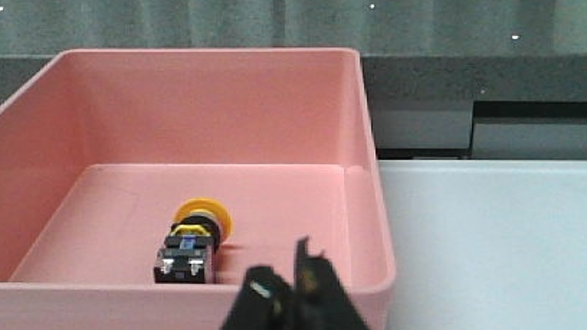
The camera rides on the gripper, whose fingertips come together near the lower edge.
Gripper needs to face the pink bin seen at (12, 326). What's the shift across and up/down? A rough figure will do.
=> Left 11 centimeters, down 11 centimeters.
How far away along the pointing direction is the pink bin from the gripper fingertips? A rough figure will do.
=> Approx. 15 centimeters.
